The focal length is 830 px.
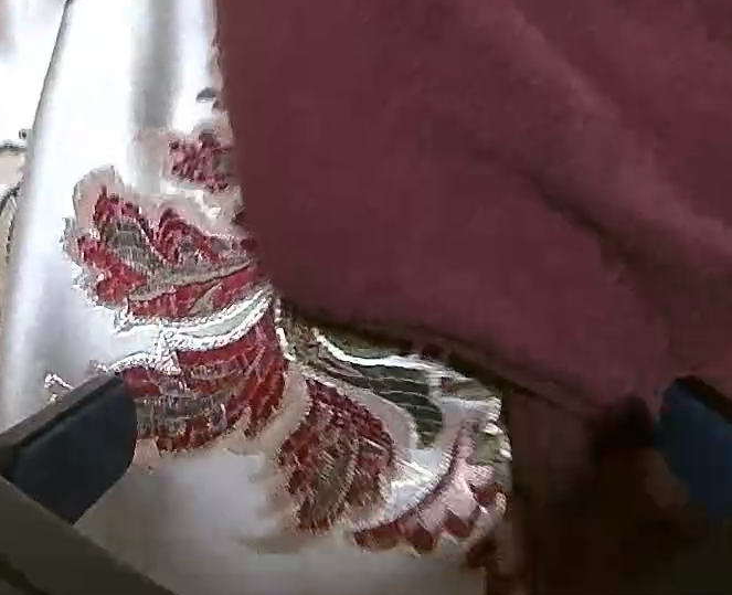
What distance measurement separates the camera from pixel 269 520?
0.159 meters

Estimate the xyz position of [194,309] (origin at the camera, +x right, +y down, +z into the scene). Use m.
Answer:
(-0.037, 0.003, 0.180)

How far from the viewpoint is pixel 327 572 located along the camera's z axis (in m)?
0.153

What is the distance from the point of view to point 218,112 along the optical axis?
202 mm

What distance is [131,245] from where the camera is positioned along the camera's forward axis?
188 mm

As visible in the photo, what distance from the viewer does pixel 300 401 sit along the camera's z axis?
0.170m

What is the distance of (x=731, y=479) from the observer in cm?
11.0

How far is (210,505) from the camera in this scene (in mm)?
161

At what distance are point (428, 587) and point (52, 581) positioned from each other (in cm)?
9.4

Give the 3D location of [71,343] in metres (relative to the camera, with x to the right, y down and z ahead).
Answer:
(-0.064, 0.011, 0.177)

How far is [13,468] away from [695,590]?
8.4 cm

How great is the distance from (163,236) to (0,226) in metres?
0.044

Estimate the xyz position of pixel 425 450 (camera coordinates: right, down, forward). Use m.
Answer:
(0.011, 0.030, 0.163)

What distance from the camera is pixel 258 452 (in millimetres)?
166

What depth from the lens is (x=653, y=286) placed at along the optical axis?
15.8cm
